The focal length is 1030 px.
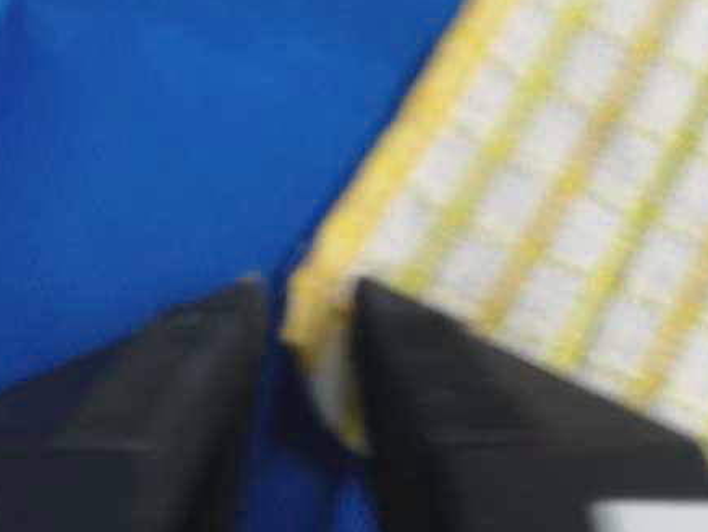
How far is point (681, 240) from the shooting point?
0.166 meters

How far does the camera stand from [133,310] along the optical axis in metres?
0.156

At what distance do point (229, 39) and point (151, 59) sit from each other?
0.044 feet

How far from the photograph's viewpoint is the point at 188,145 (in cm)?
16.5

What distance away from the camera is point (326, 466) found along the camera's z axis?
15.4 centimetres

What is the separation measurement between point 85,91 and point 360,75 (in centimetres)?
4.5

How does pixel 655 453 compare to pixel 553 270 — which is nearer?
pixel 655 453

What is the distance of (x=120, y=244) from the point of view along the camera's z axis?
0.160 m

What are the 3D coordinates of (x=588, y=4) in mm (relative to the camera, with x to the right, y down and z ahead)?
(39, -44, 175)

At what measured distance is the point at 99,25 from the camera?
17.0 cm

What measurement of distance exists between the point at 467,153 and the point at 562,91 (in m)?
0.020

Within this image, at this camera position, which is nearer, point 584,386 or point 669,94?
point 584,386

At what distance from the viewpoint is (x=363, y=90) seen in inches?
6.60

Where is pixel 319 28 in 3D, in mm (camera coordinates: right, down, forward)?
(-6, -39, 171)

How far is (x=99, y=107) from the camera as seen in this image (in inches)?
6.55

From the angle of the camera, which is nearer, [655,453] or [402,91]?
[655,453]

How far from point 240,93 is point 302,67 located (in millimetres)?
11

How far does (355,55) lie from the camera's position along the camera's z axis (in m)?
0.170

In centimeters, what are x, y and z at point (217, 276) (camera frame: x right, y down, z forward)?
(-2.1, 0.2, 15.8)

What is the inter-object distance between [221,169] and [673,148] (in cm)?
7.3
